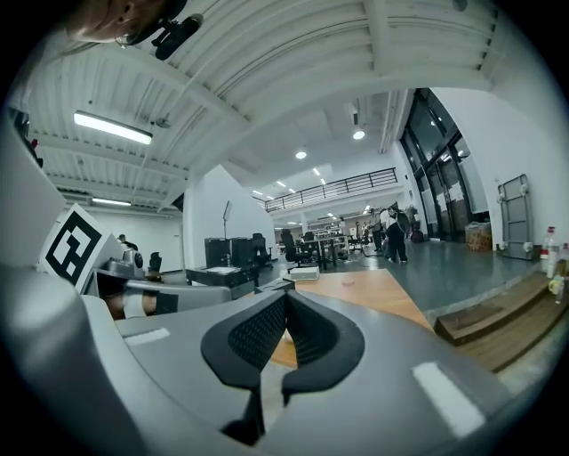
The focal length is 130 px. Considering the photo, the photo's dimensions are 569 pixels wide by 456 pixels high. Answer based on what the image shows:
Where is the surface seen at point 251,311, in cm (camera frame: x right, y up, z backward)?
(-2.2, -4.9, -7.2)

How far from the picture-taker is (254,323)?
68mm

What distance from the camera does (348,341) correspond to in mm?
47

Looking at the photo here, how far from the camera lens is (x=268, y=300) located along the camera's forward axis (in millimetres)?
86

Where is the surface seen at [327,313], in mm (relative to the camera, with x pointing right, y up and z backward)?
(24, -50, -69)

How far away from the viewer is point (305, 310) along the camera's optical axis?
81 millimetres

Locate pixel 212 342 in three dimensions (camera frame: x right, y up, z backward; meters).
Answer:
(-0.033, -0.050, -0.045)

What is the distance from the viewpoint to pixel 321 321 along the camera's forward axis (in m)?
0.068

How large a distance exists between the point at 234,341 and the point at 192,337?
2.0cm

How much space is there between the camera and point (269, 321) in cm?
8.1

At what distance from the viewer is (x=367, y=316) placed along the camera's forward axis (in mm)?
61

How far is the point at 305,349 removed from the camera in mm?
77

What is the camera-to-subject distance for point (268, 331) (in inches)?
3.10
